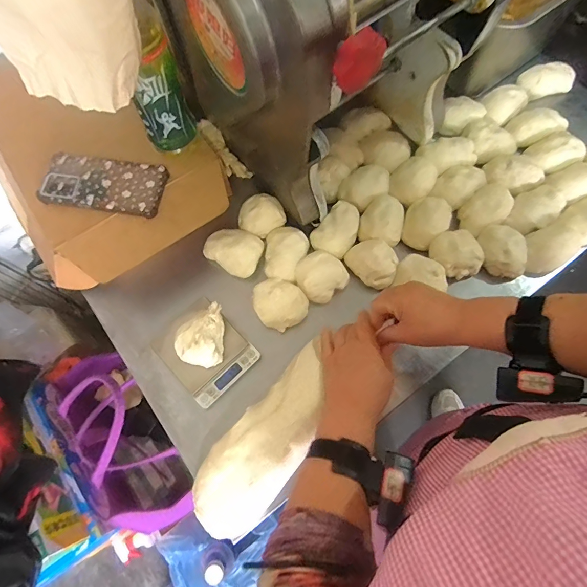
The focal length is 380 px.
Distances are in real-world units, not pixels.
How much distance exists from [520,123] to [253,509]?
2.248 feet

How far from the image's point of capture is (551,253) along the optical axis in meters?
0.545

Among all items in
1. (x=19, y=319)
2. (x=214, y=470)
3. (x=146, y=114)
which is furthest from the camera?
(x=19, y=319)

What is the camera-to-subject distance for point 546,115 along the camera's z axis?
60.4 centimetres

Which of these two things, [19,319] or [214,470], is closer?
[214,470]

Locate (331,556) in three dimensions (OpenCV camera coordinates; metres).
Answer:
(0.031, 0.215, 0.309)

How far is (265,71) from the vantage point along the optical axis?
338 mm

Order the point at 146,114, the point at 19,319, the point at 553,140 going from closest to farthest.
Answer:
the point at 146,114, the point at 553,140, the point at 19,319

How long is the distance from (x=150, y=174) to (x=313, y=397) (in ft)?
1.217

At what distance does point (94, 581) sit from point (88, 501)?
685mm

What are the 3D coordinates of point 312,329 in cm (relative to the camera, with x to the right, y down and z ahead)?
(2.8, 5.2, 54.5)

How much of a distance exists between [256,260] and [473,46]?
0.385m

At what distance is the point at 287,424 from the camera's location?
0.444 meters

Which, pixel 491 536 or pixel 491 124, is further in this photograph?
pixel 491 124

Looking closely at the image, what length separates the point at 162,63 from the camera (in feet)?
1.440

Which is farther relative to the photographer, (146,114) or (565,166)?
(565,166)

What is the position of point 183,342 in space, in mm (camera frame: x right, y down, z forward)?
(-142, 64, 494)

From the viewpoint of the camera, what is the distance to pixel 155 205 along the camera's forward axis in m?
0.519

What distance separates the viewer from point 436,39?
0.473m

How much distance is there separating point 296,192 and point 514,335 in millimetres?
309

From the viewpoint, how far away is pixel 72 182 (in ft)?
1.740

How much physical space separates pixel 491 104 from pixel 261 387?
58.3 cm

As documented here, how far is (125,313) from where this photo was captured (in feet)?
1.904
